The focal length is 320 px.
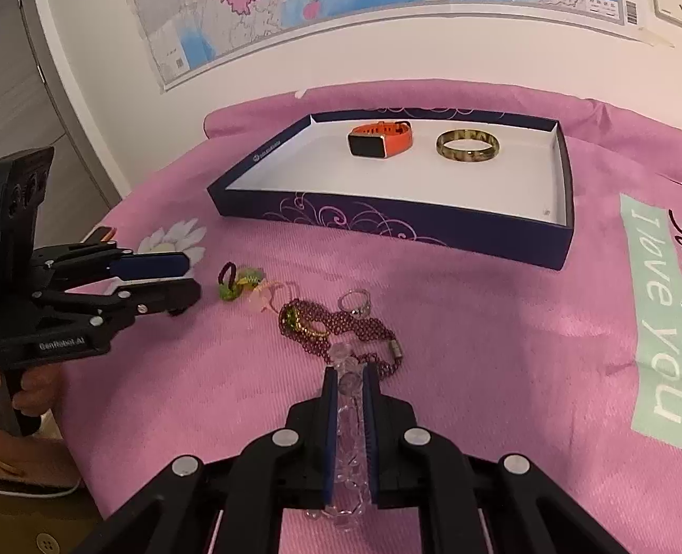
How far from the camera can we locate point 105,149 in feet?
3.530

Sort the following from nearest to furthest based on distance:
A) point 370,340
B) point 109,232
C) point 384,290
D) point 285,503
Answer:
point 285,503
point 370,340
point 384,290
point 109,232

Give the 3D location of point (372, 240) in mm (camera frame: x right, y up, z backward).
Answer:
(21, 25, -215)

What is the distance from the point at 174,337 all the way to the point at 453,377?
0.178 meters

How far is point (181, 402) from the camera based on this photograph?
15.9 cm

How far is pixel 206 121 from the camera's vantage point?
0.598 metres

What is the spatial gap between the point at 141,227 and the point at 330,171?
25.3 centimetres

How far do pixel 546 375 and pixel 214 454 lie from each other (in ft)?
0.535

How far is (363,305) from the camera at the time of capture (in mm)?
177

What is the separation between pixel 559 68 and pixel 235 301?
42.0 cm

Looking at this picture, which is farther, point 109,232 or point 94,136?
point 94,136

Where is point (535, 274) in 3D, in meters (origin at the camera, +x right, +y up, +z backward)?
(0.111, 0.003, -0.161)

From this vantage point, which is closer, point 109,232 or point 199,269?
point 199,269

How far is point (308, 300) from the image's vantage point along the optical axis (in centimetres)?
19.1

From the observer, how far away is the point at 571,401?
10.7 cm

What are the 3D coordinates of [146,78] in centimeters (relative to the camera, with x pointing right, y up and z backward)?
(-53.2, 55.5, -64.0)

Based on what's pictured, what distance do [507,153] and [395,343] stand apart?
227mm

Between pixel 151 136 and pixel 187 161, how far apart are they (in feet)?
1.799

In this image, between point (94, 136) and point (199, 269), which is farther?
point (94, 136)

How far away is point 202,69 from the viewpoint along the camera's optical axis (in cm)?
53.7

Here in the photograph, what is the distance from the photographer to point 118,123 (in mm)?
883

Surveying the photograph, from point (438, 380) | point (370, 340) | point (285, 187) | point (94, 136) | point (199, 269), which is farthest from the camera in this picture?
point (94, 136)

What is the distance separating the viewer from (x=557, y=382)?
0.116 meters
